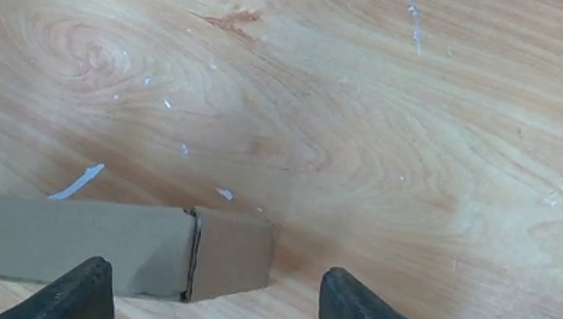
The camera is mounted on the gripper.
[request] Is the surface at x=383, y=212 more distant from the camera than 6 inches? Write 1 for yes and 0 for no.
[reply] 1
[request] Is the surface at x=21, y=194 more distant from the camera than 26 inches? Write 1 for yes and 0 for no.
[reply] 0
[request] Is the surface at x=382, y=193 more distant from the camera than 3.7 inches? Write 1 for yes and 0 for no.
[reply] 1
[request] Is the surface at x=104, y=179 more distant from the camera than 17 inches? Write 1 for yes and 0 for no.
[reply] 0
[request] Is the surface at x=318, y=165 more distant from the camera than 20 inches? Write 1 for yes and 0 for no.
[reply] 0
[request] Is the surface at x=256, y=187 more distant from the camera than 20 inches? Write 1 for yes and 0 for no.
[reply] 0
